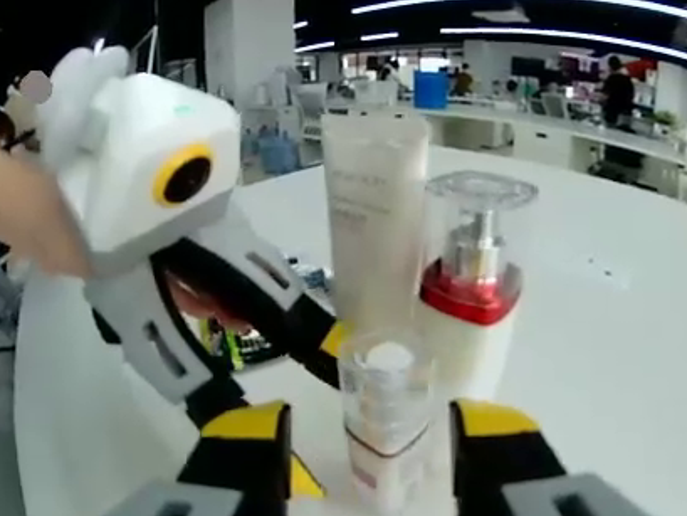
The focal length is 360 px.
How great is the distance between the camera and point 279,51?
164.68 inches

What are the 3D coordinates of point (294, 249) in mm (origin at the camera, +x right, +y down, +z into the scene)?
(-64, -11, 461)

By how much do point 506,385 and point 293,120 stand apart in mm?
3864

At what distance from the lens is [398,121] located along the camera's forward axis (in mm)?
130

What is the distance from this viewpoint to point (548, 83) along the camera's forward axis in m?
3.759

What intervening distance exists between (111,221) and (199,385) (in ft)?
0.227

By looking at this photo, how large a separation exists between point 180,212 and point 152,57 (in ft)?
2.051

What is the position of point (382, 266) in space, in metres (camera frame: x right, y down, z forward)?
(0.017, 0.004, 0.154)

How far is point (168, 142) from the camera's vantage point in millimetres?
100

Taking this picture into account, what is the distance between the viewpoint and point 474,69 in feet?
14.823

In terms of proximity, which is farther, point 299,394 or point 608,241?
point 608,241

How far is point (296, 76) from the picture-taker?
12.543 feet

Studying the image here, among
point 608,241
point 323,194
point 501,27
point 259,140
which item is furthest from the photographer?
point 501,27

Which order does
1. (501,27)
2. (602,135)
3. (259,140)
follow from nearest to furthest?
(602,135)
(259,140)
(501,27)

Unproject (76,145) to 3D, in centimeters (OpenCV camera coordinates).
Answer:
(-9.5, -3.8, 9.3)

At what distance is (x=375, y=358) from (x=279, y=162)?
3.687 metres

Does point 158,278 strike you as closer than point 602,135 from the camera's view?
Yes

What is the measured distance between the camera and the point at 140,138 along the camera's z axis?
0.093 m

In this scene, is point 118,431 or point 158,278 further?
point 118,431

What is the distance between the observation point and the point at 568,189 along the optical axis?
0.659m

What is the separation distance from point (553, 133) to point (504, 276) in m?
2.243

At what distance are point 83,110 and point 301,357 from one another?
138 mm

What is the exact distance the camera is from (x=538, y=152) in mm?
1924
